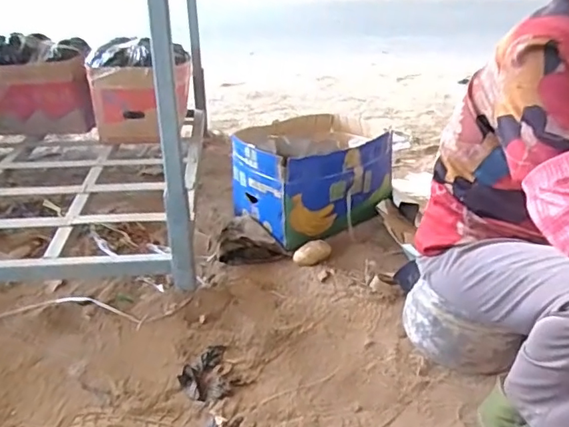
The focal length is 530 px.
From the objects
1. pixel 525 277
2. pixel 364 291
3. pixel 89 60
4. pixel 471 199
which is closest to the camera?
pixel 525 277

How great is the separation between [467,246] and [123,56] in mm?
1431

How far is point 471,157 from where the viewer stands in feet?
2.950

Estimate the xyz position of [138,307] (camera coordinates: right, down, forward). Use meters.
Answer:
(-0.352, 0.226, 1.289)

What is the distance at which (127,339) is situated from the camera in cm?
121.4

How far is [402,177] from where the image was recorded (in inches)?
79.82

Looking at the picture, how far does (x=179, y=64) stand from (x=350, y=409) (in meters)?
1.391

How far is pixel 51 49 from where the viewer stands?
1.975 meters

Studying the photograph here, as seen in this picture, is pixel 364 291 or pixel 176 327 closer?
pixel 176 327

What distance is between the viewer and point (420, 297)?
3.705 ft

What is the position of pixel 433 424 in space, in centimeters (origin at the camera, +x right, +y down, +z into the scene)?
(28.2, 40.2, 101.6)

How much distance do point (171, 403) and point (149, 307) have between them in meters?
0.288

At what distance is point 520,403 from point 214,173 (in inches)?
56.87

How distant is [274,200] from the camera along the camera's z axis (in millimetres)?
1478

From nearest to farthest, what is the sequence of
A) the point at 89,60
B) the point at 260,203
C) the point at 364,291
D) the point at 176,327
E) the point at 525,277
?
the point at 525,277
the point at 176,327
the point at 364,291
the point at 260,203
the point at 89,60

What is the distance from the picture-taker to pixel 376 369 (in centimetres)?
115.0

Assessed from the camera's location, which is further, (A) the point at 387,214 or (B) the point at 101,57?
(B) the point at 101,57

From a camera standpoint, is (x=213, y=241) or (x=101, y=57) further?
(x=101, y=57)

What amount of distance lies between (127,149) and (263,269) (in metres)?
1.091

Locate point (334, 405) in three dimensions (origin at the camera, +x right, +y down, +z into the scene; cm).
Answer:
(9.9, 38.4, 106.8)

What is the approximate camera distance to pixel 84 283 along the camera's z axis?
1.385 meters

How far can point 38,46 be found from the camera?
6.584 ft

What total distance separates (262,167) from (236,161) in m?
0.137
